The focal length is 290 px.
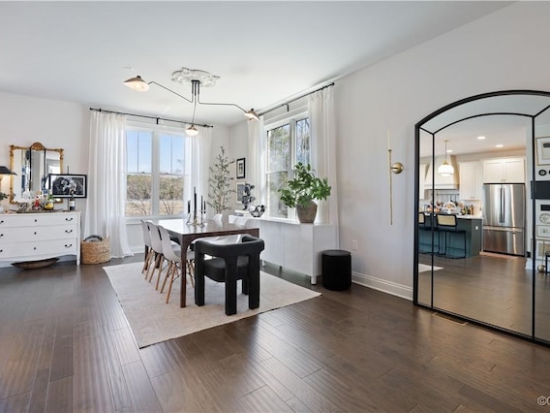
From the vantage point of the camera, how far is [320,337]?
236 cm

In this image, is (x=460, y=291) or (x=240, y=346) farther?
(x=460, y=291)

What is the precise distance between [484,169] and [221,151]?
538 centimetres

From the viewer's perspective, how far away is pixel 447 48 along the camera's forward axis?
2.88m

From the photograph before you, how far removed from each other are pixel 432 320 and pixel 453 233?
933mm

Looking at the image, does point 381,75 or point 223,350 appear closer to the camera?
point 223,350

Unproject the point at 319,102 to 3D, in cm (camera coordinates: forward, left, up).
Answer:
(425, -65, 153)

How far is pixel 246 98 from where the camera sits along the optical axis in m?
4.95

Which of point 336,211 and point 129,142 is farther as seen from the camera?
point 129,142

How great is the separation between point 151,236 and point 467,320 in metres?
3.57

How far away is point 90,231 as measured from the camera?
5.40 metres

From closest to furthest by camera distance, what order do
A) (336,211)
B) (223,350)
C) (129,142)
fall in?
(223,350) → (336,211) → (129,142)

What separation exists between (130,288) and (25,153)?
3.33 metres

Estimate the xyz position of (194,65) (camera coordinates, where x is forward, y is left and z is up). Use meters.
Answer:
(3.71, 1.01, 1.77)

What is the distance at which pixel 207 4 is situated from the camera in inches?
99.7

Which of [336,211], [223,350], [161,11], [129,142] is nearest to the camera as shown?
[223,350]

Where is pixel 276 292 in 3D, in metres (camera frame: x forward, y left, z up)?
(3.48, -0.02, -1.02)

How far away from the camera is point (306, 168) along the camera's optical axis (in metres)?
4.22

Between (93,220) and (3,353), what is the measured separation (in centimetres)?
362

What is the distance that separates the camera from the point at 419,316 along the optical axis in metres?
2.75

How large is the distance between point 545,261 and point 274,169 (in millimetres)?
4088

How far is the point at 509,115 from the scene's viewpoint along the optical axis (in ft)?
8.10

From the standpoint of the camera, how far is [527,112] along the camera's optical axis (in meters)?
2.36
